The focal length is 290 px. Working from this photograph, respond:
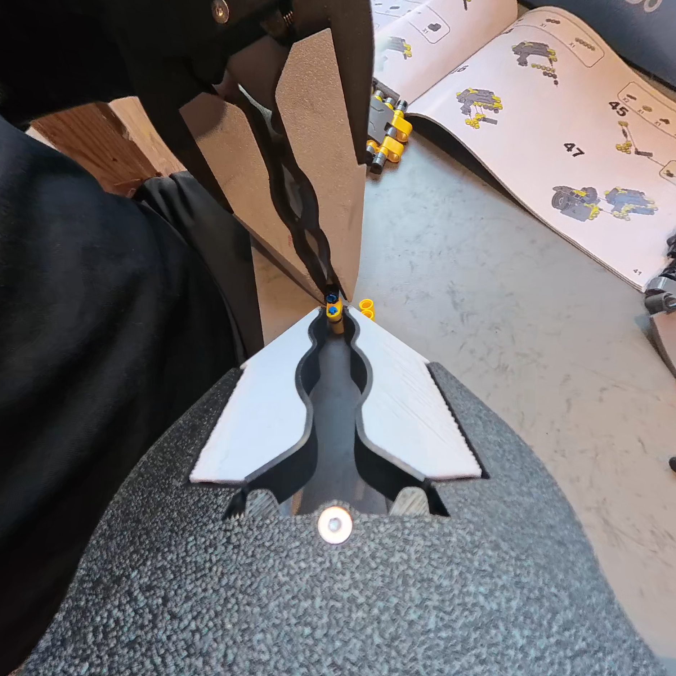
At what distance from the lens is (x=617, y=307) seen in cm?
15.5

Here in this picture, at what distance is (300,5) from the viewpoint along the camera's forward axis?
9.4 cm

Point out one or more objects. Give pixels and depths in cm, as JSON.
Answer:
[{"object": "small yellow-and-black assembly", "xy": [388, 125], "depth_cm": 18.3}, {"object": "open instruction booklet", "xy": [552, 125], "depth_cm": 18.2}]

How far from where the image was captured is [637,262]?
16.1cm

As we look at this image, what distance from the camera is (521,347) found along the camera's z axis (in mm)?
153

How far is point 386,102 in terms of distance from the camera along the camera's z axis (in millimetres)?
184

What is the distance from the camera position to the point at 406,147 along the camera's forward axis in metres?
0.194

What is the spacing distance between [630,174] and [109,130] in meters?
0.959

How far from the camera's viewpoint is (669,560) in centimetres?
12.3

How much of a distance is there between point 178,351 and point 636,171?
1.007ft

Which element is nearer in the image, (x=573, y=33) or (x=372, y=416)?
(x=372, y=416)

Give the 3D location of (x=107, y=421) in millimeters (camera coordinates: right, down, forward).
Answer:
(-119, 43, 149)

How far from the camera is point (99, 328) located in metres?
0.154

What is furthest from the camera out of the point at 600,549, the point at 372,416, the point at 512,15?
the point at 512,15

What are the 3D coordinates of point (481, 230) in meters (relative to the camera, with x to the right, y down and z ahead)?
(0.086, -0.064, 0.174)

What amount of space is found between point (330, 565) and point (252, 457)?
0.029 metres

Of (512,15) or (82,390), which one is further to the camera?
(512,15)

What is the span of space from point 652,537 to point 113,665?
193 millimetres
